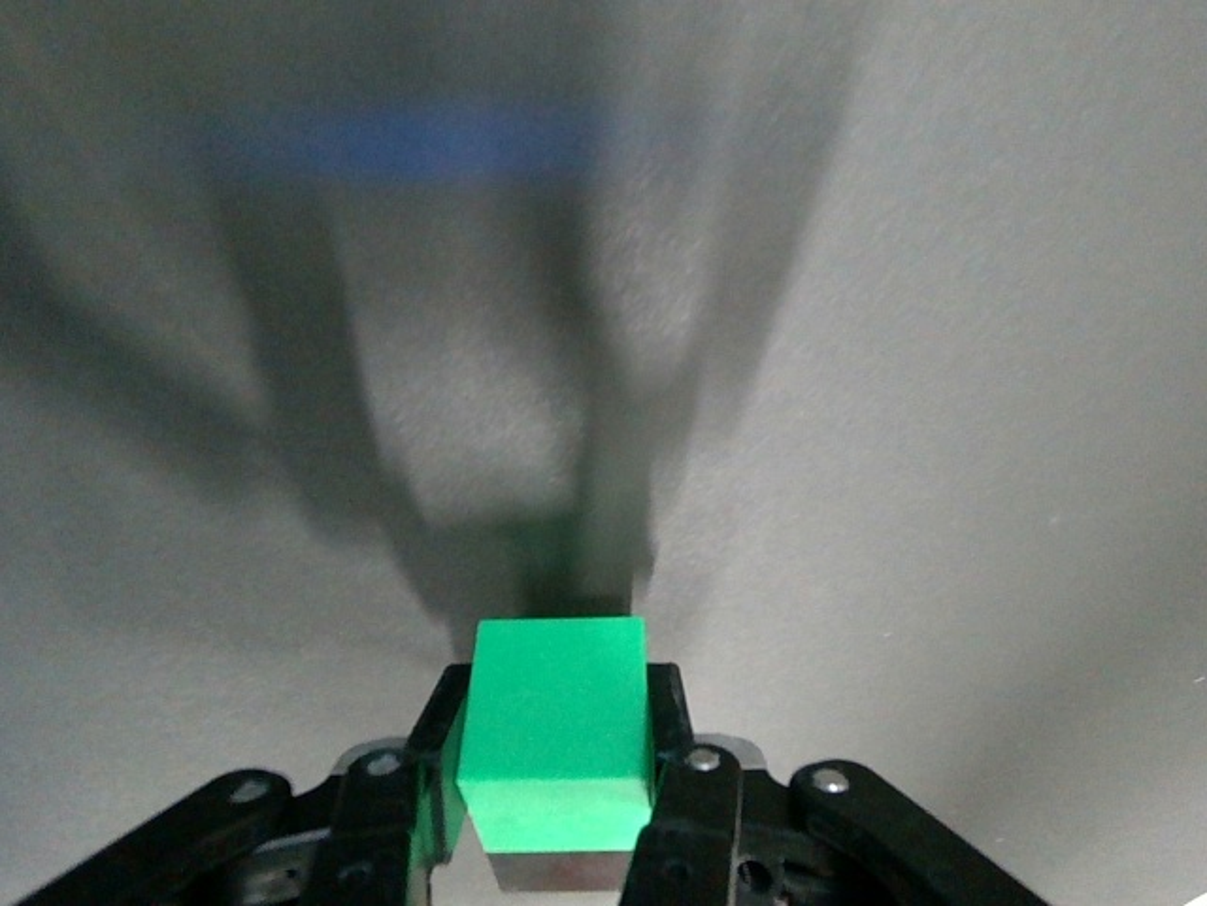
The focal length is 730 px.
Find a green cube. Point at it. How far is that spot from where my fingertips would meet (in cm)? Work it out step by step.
Where the fingertips would meet: pixel (563, 737), depth ≈ 16.4 cm
Green cube: pixel (555, 746), depth ≈ 12.9 cm
Ahead = object depth - fingertip depth = 12.9 - 16.4 = -3.5 cm
Right of the fingertips ≈ 0.1 cm
Down from the fingertips ≈ -1.2 cm
Straight-line distance = sqrt(ahead^2 + right^2 + down^2) = sqrt((-3.5)^2 + 0.1^2 + (-1.2)^2) = 3.7 cm
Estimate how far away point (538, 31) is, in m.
0.093
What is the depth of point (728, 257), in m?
0.116
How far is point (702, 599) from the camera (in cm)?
17.4
